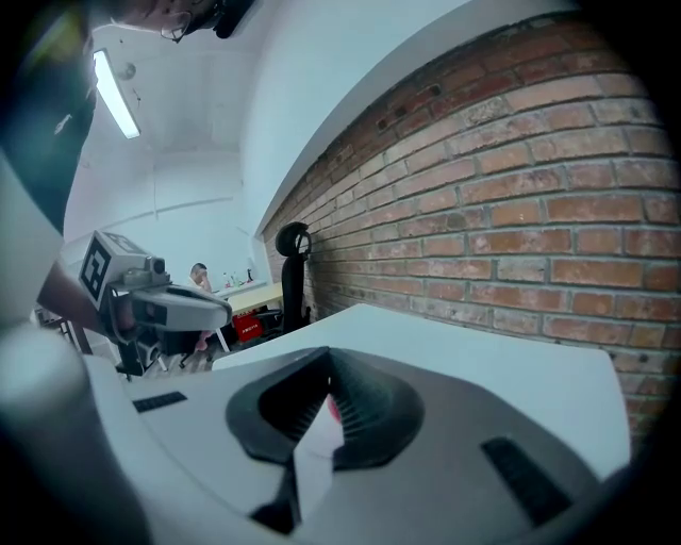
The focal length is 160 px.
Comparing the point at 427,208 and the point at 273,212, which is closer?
the point at 427,208

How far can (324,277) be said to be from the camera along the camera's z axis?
93.8 centimetres

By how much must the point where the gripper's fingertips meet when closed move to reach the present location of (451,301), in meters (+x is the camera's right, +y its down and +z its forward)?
(0.313, 0.030, 0.269)

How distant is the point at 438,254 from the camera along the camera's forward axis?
38.5 centimetres

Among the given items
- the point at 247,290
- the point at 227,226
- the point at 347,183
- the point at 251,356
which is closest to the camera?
the point at 251,356

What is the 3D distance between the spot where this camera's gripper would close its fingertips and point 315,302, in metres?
1.048

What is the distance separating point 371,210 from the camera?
54.1 cm

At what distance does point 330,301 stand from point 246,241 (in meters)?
1.861

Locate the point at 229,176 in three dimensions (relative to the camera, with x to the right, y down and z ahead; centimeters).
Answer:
(-164.0, -143.6, 197.3)

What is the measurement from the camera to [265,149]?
36.34 inches

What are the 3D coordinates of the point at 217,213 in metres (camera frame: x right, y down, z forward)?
(-1.695, -0.811, 1.907)

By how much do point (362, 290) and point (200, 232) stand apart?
233.1 centimetres

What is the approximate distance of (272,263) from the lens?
2.009 meters

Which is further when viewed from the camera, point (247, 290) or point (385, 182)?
point (247, 290)

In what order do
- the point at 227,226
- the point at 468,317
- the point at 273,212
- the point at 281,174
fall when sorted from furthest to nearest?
1. the point at 227,226
2. the point at 273,212
3. the point at 281,174
4. the point at 468,317

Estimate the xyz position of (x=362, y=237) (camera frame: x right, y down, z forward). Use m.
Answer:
(0.096, -0.127, 0.612)

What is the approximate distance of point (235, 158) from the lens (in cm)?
200.7

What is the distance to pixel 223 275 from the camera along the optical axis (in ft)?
6.387

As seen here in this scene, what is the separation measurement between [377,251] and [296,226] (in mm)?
389

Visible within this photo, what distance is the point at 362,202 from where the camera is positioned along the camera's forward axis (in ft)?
1.856

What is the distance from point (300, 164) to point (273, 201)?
1.633ft

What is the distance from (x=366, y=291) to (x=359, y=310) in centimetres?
8.7

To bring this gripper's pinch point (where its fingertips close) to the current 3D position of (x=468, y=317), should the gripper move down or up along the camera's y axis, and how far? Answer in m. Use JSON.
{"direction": "down", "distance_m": 0.069}

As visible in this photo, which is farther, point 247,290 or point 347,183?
point 247,290

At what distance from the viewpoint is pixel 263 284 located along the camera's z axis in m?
1.973

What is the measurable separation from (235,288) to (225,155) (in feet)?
6.895

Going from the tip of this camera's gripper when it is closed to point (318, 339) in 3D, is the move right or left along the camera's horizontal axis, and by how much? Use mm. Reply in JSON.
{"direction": "left", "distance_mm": 50}
